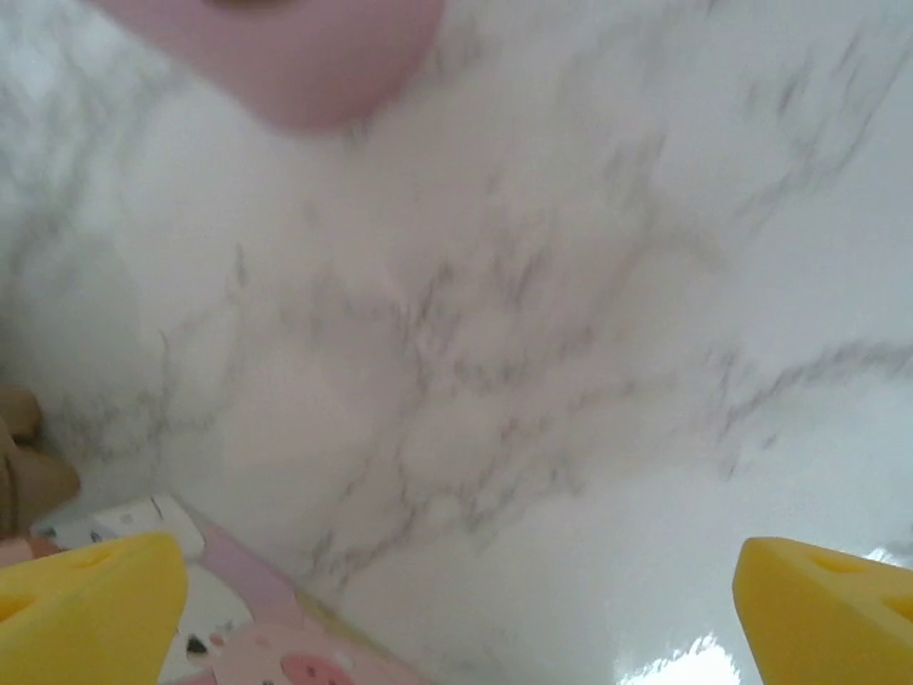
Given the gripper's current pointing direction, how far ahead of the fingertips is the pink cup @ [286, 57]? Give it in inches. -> 4.9 inches.
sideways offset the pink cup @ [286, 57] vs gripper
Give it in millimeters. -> It comes to 55 millimeters to the left.
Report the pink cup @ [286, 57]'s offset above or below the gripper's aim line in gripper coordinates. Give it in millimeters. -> Go 81 millimeters up.
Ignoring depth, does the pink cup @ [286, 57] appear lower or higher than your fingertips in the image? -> The pink cup @ [286, 57] is higher in the image.
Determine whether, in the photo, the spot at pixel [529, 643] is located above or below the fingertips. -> In the photo, the spot at pixel [529, 643] is below the fingertips.
